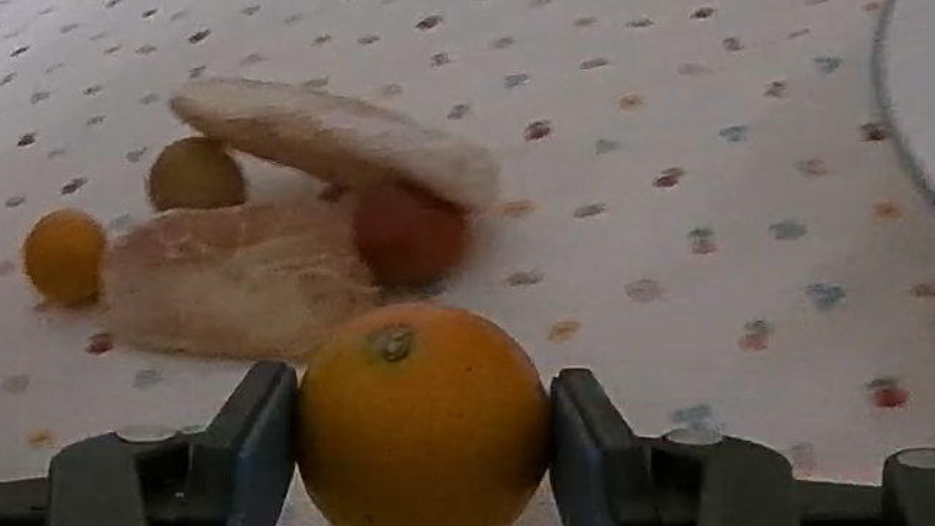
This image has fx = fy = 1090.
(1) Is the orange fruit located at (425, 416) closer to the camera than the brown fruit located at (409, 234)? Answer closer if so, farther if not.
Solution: closer
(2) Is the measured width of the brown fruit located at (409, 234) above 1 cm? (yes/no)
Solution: yes
